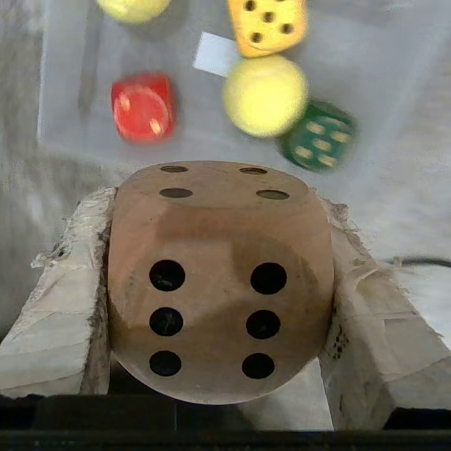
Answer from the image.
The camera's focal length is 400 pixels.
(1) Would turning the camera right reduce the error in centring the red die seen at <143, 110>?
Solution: No.
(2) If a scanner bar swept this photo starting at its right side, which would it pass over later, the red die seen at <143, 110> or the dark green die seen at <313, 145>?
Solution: The red die.
